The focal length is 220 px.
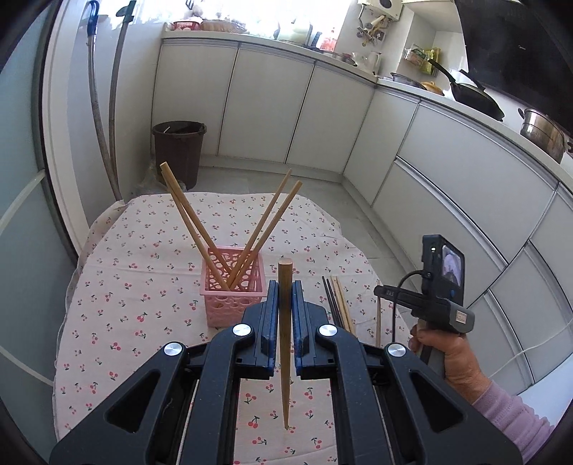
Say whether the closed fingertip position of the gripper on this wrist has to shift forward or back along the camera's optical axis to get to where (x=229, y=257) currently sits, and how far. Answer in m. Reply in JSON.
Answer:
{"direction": "forward", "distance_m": 0.163}

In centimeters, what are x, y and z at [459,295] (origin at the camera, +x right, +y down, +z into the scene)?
(22.0, 8.0, 21.0)

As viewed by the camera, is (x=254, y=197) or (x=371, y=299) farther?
(x=254, y=197)

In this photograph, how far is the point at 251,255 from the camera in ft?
0.941

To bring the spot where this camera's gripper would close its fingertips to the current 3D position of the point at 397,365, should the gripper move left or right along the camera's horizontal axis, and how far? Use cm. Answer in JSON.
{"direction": "right", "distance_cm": 3.5}

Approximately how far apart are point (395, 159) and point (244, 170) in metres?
0.851

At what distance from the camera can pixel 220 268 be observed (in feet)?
0.996

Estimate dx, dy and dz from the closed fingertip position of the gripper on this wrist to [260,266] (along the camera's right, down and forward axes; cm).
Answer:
(-3.2, 0.7, 14.6)

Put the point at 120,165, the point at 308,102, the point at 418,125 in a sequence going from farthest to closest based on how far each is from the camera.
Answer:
the point at 308,102 > the point at 418,125 > the point at 120,165

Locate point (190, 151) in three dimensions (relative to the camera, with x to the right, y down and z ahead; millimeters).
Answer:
(-418, -358, 849)

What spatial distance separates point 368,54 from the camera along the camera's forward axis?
1244 millimetres

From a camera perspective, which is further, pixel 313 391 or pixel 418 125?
pixel 418 125

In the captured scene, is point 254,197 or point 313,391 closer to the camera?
point 313,391

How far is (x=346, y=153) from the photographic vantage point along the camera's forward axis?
1324mm

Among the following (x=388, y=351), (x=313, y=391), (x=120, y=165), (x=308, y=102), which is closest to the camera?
(x=388, y=351)

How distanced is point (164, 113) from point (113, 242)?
35.51 inches

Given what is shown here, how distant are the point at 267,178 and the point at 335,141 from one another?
0.474 metres

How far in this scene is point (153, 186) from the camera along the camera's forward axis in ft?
2.722

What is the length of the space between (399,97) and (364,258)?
0.933 metres

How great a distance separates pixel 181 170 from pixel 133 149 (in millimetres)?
264

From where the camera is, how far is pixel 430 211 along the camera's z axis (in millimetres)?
767

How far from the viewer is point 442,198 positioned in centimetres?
70.3

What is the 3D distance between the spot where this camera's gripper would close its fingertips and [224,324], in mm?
203

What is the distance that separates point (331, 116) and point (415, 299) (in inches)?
46.88

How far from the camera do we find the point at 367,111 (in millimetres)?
1134

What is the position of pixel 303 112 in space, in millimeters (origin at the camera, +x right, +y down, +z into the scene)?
(94, -666, 1089)

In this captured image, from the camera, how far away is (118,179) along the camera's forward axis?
665 millimetres
